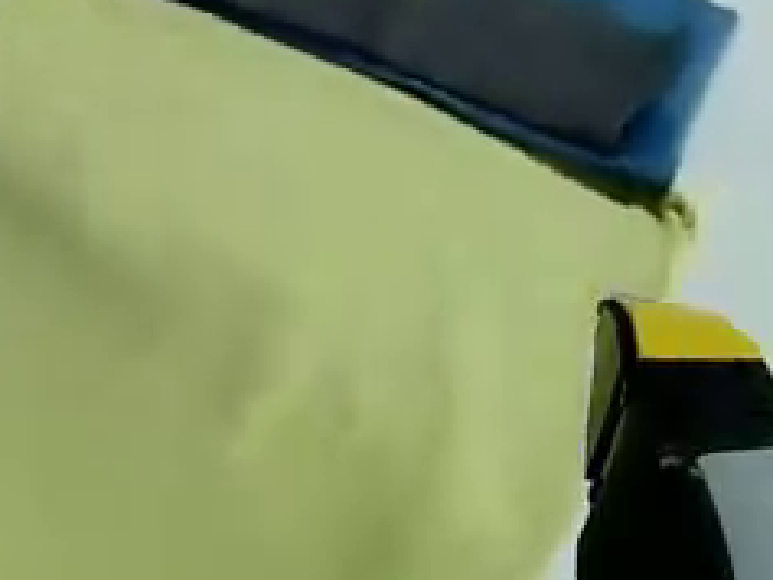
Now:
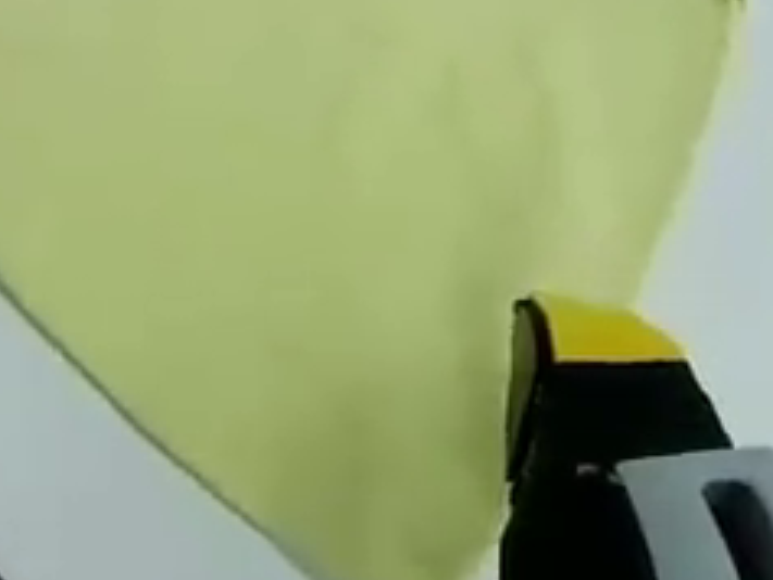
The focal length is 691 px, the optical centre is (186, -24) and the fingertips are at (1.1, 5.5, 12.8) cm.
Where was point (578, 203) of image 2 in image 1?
[468, 519]
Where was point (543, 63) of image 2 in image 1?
[451, 349]
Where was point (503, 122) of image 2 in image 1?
[405, 426]
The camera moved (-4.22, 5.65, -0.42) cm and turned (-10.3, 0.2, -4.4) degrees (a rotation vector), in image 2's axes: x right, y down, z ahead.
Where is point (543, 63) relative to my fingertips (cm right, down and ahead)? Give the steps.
In image 1: (451, 349)
Lens distortion: too large to triangulate
Estimated depth ≈ 18.4 cm
Right of the camera ≈ 10.5 cm
Down from the camera ≈ 2.6 cm
Offset = (right, down, depth) - fingertips = (10.5, 2.6, 18.4) - (1.1, 5.5, 12.8) = (9.4, -2.9, 5.6) cm
Between the fingers? no
